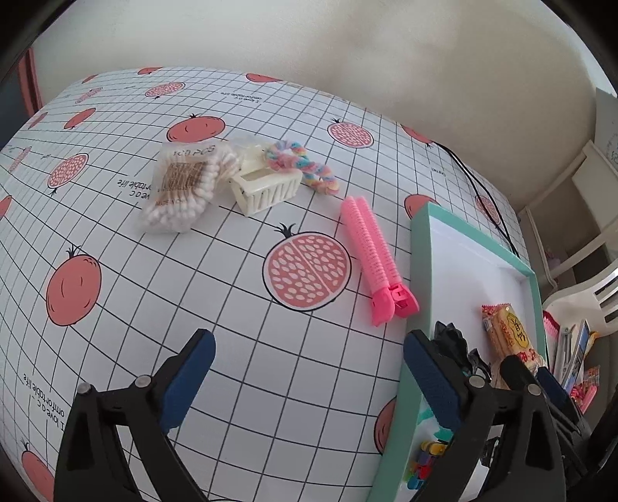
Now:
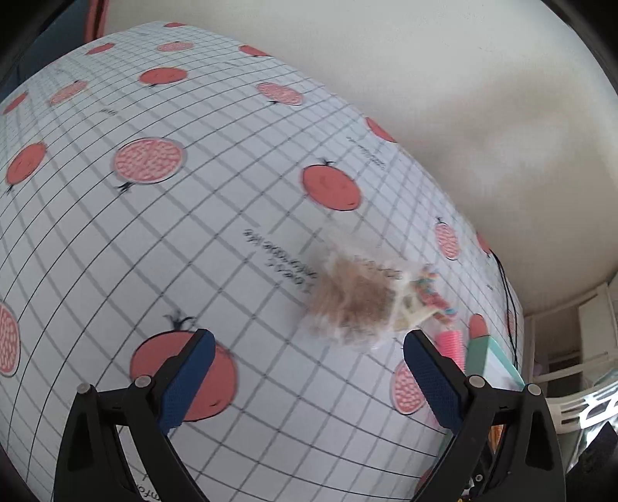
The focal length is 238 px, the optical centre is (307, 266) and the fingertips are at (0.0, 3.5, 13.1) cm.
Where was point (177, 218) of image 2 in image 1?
[79, 193]
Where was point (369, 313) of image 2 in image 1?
[182, 186]
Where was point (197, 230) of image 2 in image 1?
[89, 194]
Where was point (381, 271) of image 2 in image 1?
[196, 153]
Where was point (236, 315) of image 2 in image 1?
[105, 235]
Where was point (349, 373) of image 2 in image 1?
[199, 262]
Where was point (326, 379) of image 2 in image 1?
[172, 269]
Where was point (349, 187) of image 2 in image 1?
[212, 124]
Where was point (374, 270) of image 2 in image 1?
[190, 155]
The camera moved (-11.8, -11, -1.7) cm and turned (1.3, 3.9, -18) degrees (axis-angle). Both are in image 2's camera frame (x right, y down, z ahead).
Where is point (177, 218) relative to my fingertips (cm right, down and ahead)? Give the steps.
In image 1: (79, 193)
Lens distortion: too large to triangulate
Depth by eye ≈ 15.7 cm
Right of the camera ≈ -9.7 cm
Down from the camera ≈ -3.5 cm
From the fingertips = (right, down, depth) - fingertips = (-9.7, -3.5, 15.7) - (0.0, 3.5, 13.1) = (-9.7, -7.0, 2.6) cm
If I closed now, would that point be between the fingertips? no
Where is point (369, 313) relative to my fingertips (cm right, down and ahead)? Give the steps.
In image 1: (182, 186)
Lens distortion: too large to triangulate
Depth by eye ≈ 15.4 cm
Right of the camera ≈ 4.1 cm
Down from the camera ≈ 3.2 cm
From the fingertips = (right, down, depth) - fingertips = (4.1, 3.2, 15.4) - (0.0, 3.5, 13.1) = (4.1, -0.3, 2.3) cm
If I closed now, would that point be between the fingertips? no
